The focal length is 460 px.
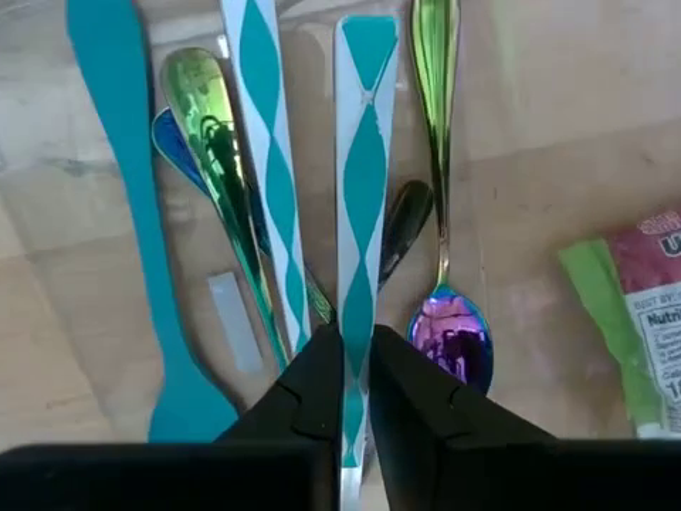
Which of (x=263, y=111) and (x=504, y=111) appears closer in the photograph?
(x=263, y=111)

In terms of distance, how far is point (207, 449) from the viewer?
3.4 cm

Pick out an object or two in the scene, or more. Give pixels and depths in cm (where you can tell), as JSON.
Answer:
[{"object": "teal-and-white diamond handle", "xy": [365, 156]}, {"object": "diamond-patterned handle", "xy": [355, 372], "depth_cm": 9.9}]

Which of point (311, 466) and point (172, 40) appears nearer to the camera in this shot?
point (311, 466)

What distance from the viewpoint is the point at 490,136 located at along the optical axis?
0.144 meters

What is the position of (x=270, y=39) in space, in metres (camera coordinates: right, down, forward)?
(-0.018, -0.054, 0.114)

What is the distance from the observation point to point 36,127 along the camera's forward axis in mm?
124

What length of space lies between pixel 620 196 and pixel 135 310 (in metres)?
0.164

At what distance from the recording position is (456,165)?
0.145 meters

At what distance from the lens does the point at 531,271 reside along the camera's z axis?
6.39 inches

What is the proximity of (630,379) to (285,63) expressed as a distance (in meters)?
0.155

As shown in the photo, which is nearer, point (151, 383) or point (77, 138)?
point (77, 138)

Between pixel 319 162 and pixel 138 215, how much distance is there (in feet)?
0.183

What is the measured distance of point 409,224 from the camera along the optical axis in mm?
143

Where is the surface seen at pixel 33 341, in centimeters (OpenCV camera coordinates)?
(-10.4, 2.9, 14.7)

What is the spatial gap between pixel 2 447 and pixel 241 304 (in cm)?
11.0

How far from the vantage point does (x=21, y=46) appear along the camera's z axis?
0.383 ft

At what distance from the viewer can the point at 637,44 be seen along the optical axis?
0.139m
